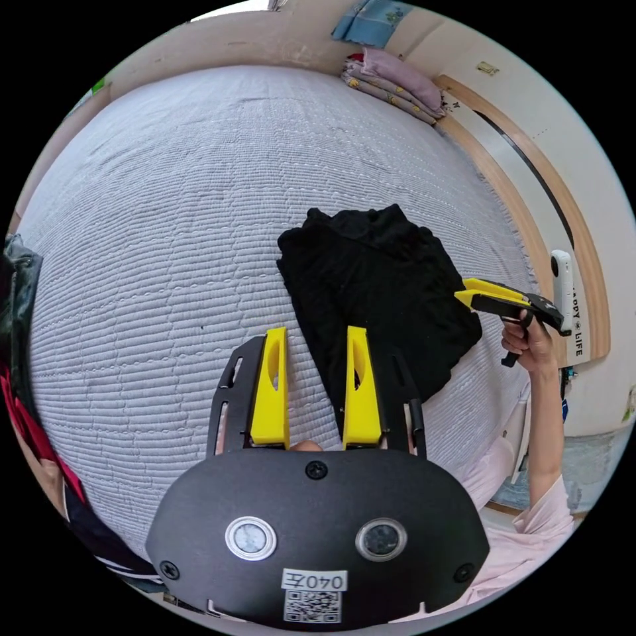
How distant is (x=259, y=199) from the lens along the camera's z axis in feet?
0.748

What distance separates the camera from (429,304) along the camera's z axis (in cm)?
26.3

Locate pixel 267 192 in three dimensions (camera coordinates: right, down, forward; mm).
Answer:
(-84, -196, 235)

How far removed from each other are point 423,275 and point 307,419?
0.888 ft

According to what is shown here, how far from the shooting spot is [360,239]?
0.768 ft

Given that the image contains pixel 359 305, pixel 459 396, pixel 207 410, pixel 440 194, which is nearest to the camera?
pixel 207 410

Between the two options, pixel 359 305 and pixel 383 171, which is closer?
pixel 359 305

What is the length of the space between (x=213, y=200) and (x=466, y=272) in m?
0.546

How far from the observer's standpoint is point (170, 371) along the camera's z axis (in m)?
0.153

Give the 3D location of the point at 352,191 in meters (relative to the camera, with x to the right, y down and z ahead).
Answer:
(0.055, -0.243, 0.296)

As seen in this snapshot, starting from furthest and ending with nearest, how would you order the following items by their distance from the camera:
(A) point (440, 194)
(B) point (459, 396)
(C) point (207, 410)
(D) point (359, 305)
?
(A) point (440, 194)
(B) point (459, 396)
(D) point (359, 305)
(C) point (207, 410)

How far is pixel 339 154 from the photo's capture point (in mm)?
314

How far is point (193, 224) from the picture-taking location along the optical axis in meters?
0.190

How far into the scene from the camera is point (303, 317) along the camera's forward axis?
205mm

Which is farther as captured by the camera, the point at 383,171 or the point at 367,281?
the point at 383,171

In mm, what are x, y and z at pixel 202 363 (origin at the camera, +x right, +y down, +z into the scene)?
(-125, 43, 167)

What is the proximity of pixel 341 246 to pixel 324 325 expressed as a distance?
0.105 metres

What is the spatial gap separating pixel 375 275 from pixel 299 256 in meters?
0.102

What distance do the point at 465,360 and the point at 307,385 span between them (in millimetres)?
320

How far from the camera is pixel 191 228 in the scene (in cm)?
18.8

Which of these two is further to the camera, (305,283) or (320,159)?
(320,159)

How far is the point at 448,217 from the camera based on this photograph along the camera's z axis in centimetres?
40.7

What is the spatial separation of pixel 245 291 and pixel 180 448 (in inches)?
7.58
